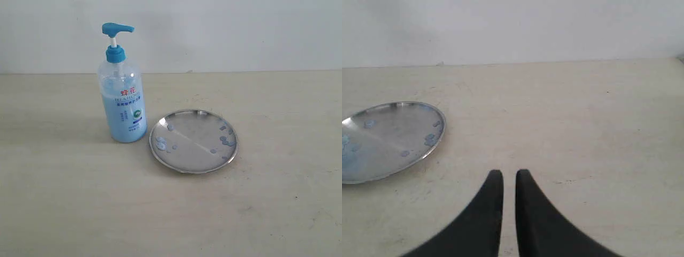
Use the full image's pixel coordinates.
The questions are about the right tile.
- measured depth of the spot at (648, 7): 0.580 metres
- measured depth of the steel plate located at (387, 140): 0.446 metres
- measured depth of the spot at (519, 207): 0.089 metres
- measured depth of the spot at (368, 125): 0.482 metres
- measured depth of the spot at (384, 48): 0.668 metres
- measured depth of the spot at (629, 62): 0.647 metres
